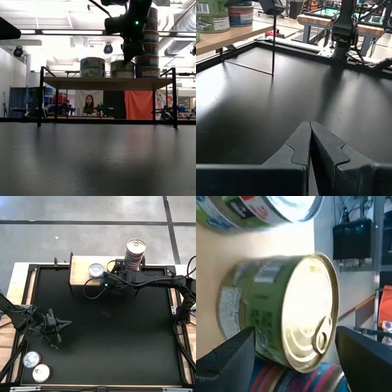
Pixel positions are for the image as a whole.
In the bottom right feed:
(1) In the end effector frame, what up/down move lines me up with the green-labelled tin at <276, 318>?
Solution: 0.4 cm up
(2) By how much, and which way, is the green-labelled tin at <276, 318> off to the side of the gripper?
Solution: 1.3 cm to the left
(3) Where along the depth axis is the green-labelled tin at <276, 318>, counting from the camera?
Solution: approx. 11.8 cm
